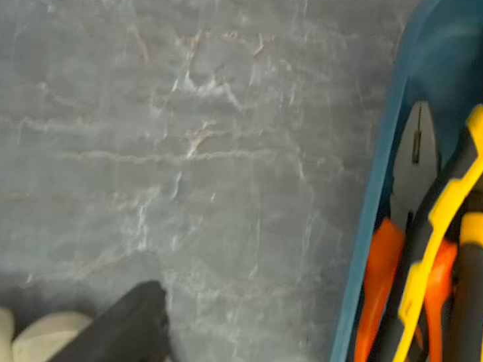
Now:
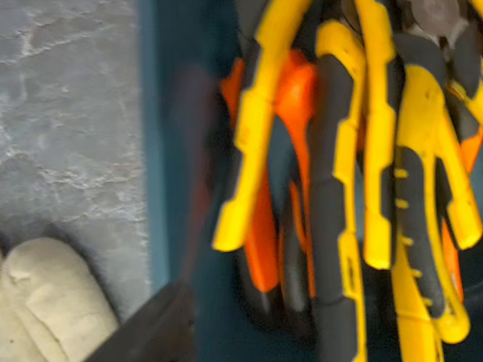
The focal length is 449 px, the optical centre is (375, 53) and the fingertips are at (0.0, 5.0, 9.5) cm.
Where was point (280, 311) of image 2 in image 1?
out of view
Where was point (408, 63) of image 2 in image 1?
out of view
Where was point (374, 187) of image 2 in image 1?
out of view
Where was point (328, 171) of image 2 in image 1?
[474, 361]
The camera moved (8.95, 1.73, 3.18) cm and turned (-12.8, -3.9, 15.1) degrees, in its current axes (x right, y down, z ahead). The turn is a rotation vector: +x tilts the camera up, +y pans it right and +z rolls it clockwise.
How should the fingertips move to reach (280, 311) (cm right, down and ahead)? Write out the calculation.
Match in image 1: out of view, so can't triangulate
Depth by eye ≈ 19.0 cm
Right of the camera ≈ -4.0 cm
Down from the camera ≈ 10.2 cm
From the fingertips = (right, down, depth) - fingertips = (-4.0, 10.2, 19.0) - (0.0, 5.0, 9.5) = (-4.0, 5.2, 9.5) cm
Between the fingers? no
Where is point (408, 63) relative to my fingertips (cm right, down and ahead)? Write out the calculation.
Match in image 1: out of view, so can't triangulate
Depth by eye ≈ 16.1 cm
Right of the camera = (x - centre x) × depth / focal length = (408 - 375) × 16.1 / 449 = 1.2 cm
Down from the camera = (y - centre y) × depth / focal length = (63 - 53) × 16.1 / 449 = 0.4 cm
From the fingertips = (right, down, depth) - fingertips = (1.2, 0.4, 16.1) - (0.0, 5.0, 9.5) = (1.2, -4.6, 6.6) cm
Between the fingers? no
